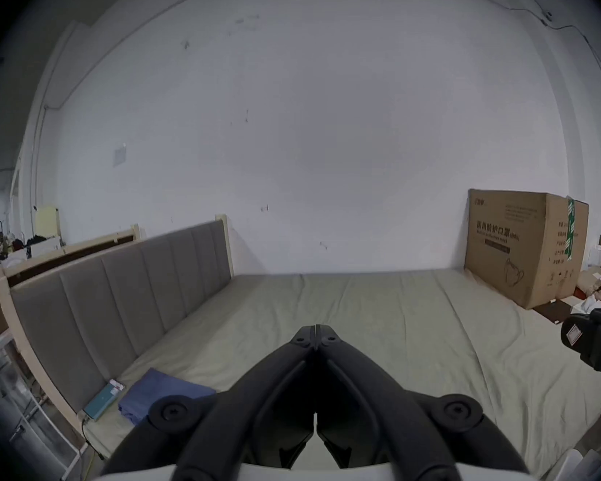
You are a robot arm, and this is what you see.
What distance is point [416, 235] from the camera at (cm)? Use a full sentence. Point [416, 235] appears at a camera distance of 107.6 centimeters.
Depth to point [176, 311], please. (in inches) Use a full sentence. Point [176, 311] sits 28.3 inches from the camera.
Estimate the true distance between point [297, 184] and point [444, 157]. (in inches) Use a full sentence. The 3D distance between point [297, 184] and point [444, 157] comes to 34.9 inches.
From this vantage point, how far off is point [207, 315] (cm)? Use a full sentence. Point [207, 315] is at a depth of 78.2 centimeters.
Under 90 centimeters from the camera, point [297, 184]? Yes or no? No.
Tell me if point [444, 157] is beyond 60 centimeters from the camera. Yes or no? Yes.
